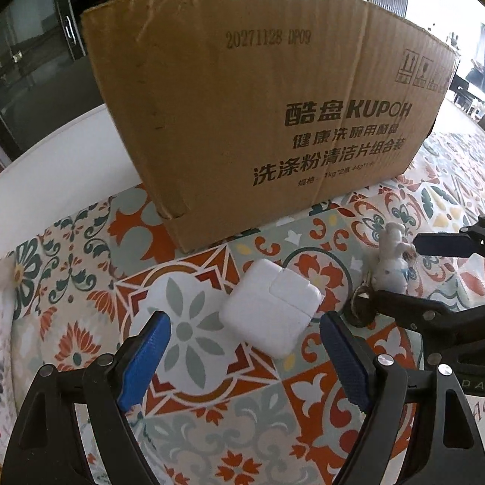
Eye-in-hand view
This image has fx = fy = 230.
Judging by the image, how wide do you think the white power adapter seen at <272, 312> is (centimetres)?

about 4 centimetres

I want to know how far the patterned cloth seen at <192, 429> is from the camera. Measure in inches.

about 4 inches

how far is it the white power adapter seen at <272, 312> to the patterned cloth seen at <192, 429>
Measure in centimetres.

about 9 centimetres

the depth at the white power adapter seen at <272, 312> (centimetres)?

about 11 centimetres

